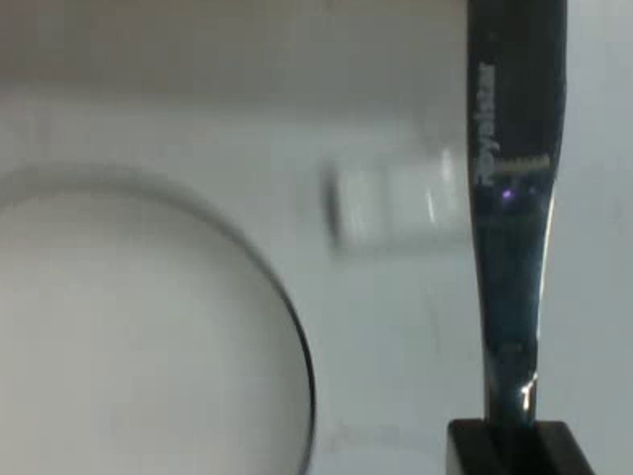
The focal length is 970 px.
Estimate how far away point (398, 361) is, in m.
0.416
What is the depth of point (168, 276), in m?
0.413
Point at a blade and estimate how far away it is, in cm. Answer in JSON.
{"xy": [513, 153], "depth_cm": 17.4}
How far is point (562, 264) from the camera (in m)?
0.418
